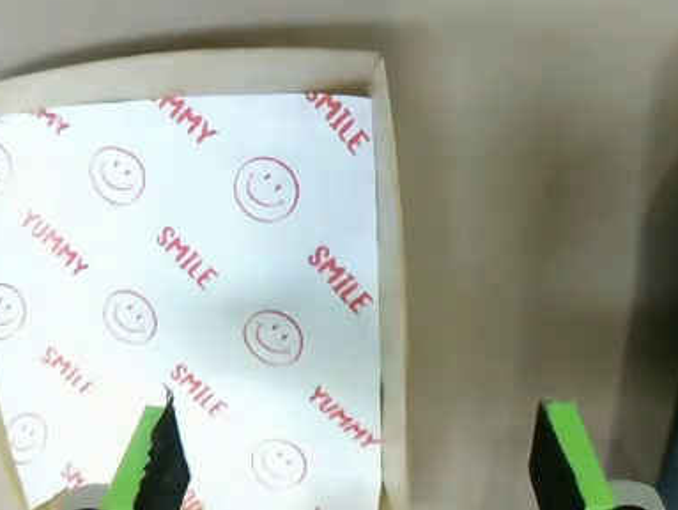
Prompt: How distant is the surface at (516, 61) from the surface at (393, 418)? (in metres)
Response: 0.101

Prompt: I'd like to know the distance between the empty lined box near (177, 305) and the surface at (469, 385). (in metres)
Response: 0.087

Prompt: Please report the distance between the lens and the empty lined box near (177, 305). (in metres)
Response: 0.184

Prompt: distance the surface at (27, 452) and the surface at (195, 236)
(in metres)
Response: 0.098

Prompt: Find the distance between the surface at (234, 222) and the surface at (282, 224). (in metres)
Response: 0.013

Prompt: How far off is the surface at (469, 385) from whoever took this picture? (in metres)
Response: 0.176

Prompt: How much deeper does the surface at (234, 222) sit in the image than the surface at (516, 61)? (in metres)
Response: 0.026

